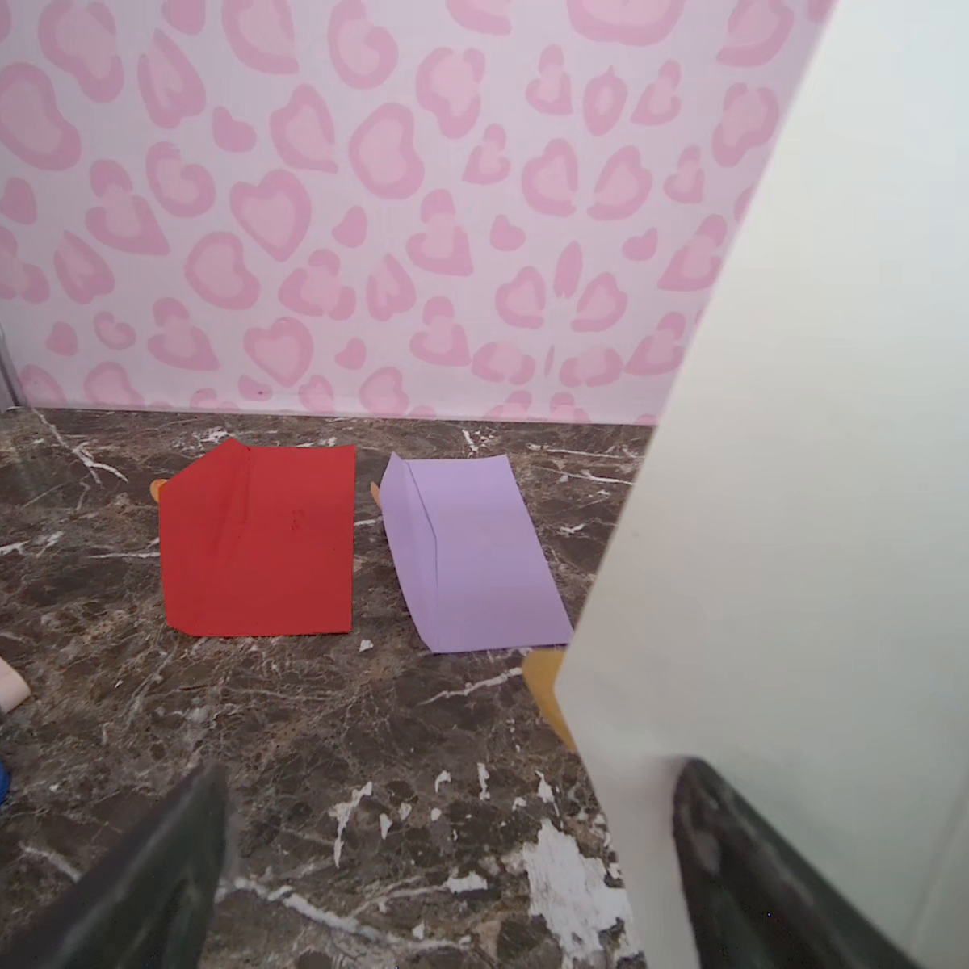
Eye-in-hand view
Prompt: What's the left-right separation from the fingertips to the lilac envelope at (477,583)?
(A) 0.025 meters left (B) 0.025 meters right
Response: B

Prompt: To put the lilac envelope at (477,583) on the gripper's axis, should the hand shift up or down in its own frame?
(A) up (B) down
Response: B

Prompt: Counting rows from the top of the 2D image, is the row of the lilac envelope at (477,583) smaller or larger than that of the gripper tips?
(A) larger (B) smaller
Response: B

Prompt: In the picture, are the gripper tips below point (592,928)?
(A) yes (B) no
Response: B

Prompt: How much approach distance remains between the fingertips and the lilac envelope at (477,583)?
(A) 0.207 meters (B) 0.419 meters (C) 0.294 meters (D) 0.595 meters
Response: C

